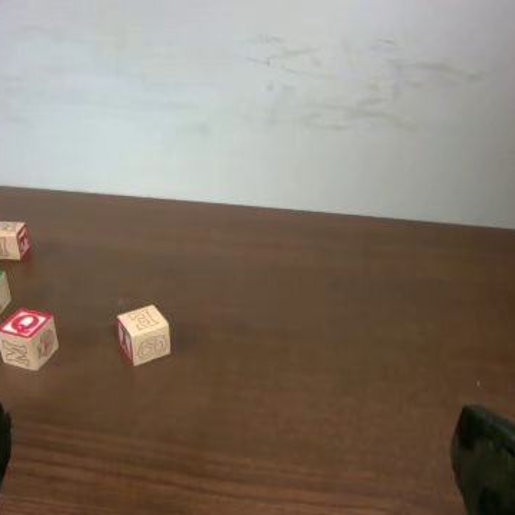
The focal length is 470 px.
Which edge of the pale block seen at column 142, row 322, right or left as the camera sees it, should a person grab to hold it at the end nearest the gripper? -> Right.
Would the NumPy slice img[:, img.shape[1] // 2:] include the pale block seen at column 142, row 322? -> No.
